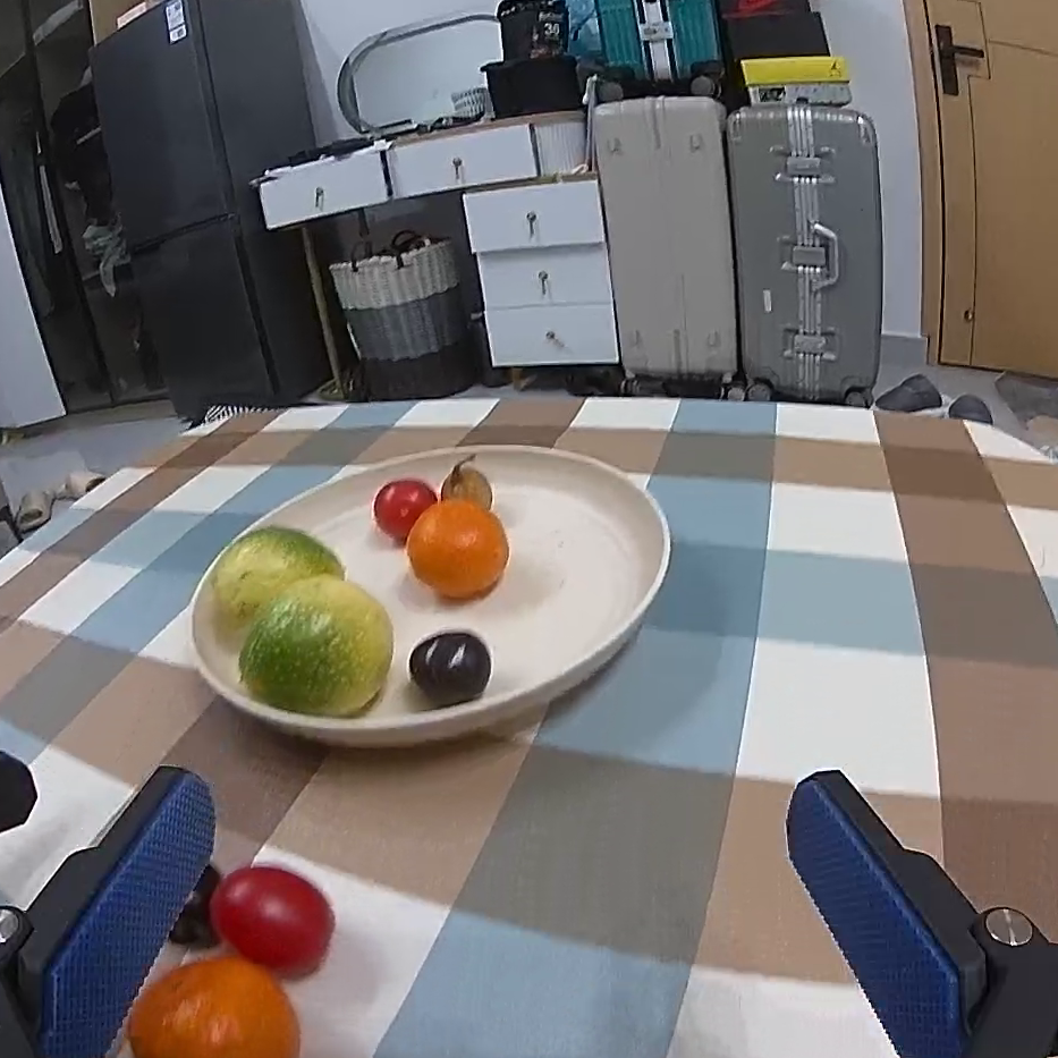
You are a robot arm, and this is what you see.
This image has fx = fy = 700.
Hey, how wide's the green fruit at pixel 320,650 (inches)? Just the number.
1.8
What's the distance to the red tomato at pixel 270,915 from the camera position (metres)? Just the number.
0.148
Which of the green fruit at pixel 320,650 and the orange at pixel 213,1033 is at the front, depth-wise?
orange
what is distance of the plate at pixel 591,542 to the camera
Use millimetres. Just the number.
306
